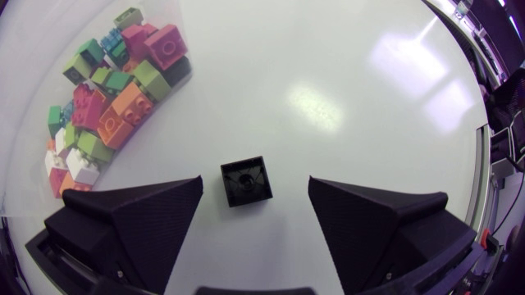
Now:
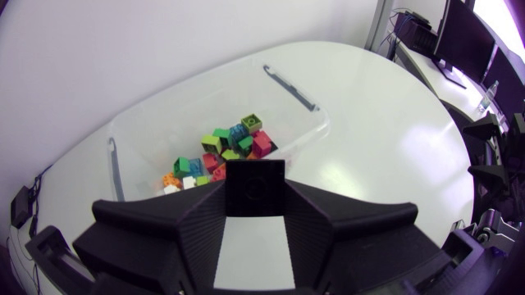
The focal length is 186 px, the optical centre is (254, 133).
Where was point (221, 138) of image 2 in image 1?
[84, 55]
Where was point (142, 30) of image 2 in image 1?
out of view
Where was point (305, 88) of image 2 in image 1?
out of view
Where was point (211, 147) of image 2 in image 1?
[73, 72]
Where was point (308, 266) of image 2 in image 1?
on the gripper
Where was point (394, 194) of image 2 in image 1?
[399, 82]
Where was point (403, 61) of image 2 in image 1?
out of view
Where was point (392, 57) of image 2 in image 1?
out of view
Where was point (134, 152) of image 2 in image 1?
[7, 123]
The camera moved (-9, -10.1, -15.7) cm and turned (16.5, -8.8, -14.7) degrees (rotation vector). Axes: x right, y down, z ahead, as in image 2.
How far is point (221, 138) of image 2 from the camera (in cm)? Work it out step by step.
Same point in image 1: (84, 55)
Lens distortion: too large to triangulate
Estimated depth ~ 34.5 cm
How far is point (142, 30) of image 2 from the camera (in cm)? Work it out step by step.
Same point in image 1: out of view, so can't triangulate
Estimated depth ~ 37.6 cm
